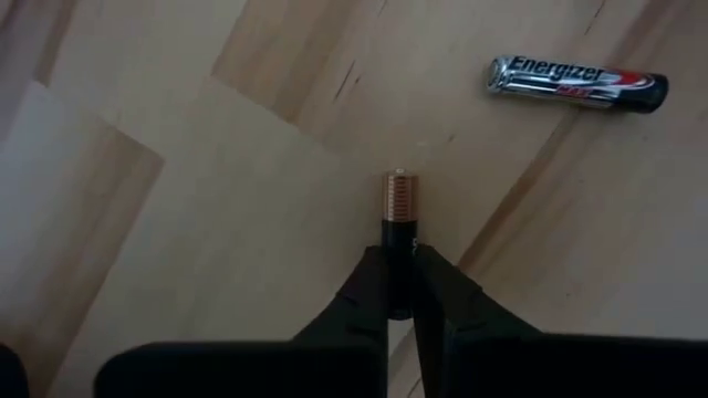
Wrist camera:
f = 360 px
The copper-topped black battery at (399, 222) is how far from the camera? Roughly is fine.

around 10 cm

